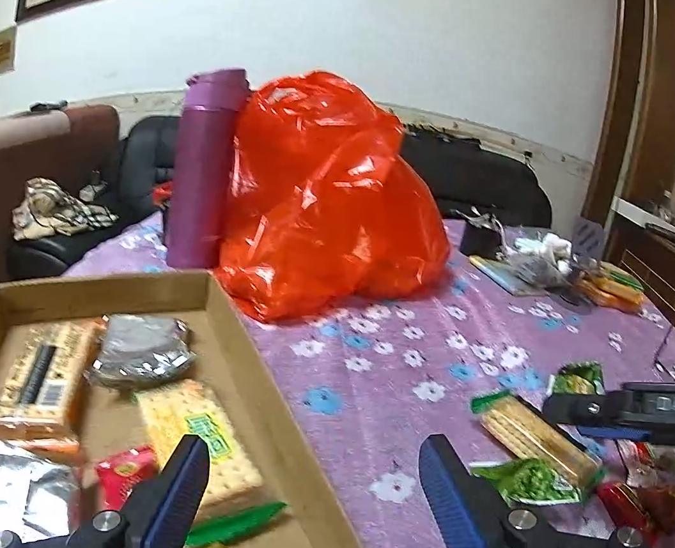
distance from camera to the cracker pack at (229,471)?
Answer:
The cracker pack at (229,471) appears at a camera distance of 170 millimetres.
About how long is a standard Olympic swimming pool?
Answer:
A standard Olympic swimming pool is 50 metres long.
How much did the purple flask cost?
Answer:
I can't tell what the flask cost from the photo.
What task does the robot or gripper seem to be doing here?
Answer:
It seems to be sorting packaged snacks between the table and a cardboard box.
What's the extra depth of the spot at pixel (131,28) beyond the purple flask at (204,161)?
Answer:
The camera's distance to the spot at pixel (131,28) is greater than its distance to the purple flask at (204,161) by 1041 millimetres.
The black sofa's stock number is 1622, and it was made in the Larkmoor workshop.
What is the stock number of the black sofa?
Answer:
The black sofa's stock number is 1622.
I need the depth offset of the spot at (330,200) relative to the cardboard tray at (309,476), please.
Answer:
The camera's distance to the spot at (330,200) is greater than its distance to the cardboard tray at (309,476) by 175 millimetres.
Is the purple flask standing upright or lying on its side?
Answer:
The purple flask is standing upright.
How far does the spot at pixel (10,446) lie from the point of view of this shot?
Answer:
In this image, the depth of the spot at pixel (10,446) is roughly 134 millimetres.
